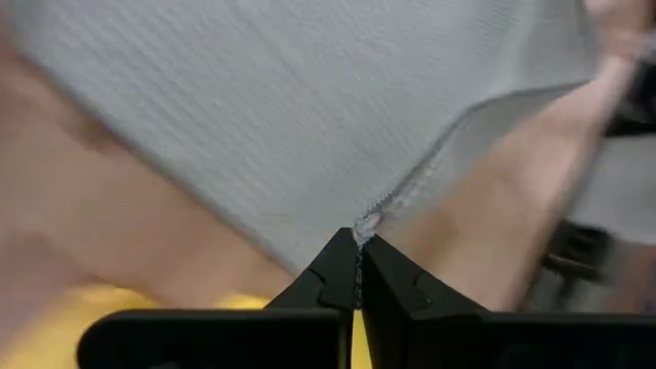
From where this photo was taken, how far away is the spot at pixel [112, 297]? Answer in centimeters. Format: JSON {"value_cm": 15.7}
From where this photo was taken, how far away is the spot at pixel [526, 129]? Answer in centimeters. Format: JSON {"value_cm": 33.0}
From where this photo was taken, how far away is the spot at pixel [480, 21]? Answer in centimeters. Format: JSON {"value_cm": 28.8}
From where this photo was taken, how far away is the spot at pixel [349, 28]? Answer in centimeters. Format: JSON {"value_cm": 22.0}
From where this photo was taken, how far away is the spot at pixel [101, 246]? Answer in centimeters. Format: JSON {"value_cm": 15.5}
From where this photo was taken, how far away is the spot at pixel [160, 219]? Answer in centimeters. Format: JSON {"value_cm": 16.7}
